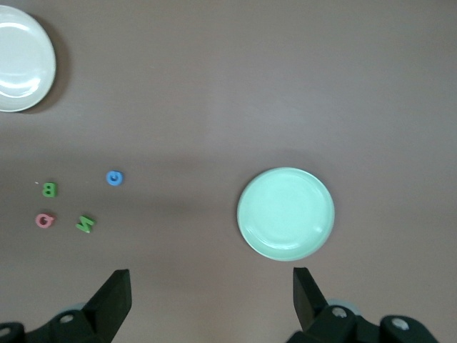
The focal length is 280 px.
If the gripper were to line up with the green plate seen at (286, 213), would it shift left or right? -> That's right.
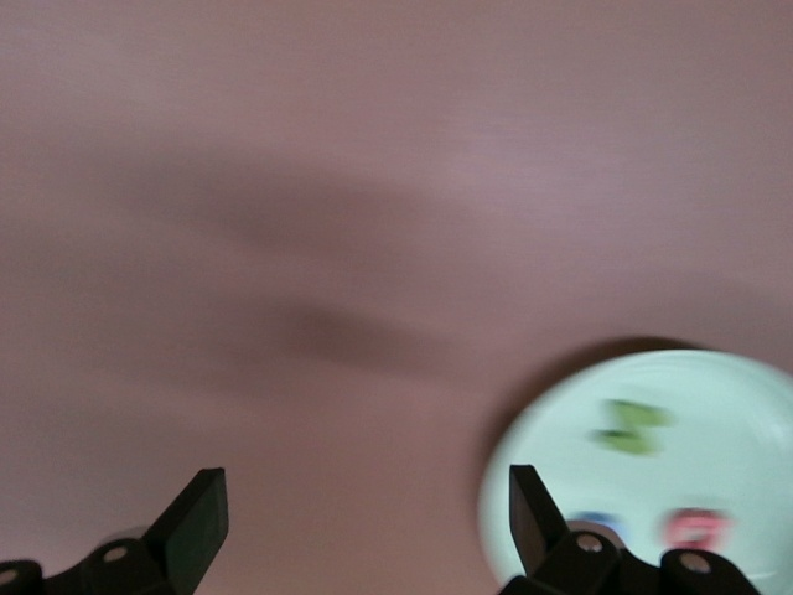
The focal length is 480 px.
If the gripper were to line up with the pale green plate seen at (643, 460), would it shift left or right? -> That's right.
